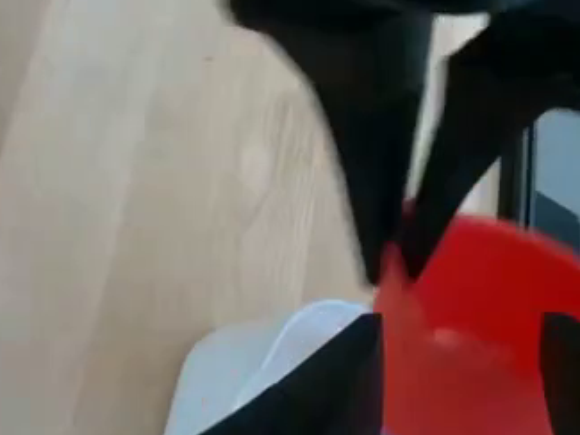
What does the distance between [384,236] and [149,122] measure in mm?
160

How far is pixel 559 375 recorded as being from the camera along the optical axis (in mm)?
87

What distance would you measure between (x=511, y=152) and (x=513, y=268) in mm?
298

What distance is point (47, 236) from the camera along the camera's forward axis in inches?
9.40

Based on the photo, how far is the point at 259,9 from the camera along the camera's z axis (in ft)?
0.367

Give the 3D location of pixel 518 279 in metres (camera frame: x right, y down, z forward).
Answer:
(0.061, 0.017, 0.147)

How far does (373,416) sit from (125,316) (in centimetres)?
18.1

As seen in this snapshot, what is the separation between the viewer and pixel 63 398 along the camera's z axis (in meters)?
0.232

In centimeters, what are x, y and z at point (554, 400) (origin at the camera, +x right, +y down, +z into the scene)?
(4.4, 3.1, 8.9)

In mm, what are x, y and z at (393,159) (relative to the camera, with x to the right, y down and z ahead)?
(24, -13, 132)

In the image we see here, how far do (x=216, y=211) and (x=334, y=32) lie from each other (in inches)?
7.05

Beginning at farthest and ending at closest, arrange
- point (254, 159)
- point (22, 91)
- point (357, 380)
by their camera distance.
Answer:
point (254, 159) > point (22, 91) > point (357, 380)

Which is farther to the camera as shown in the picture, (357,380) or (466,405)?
(466,405)

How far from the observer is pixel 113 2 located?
268 mm

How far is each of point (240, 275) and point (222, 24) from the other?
0.123m

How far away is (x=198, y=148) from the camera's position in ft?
0.918

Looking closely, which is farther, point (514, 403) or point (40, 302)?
point (40, 302)

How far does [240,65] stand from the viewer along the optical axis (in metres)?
0.300

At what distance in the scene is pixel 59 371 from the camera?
0.233m

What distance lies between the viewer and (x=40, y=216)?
0.239 m

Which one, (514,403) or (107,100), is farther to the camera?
(107,100)

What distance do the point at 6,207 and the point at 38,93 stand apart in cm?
4.6

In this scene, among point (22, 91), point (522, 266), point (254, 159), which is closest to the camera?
point (522, 266)
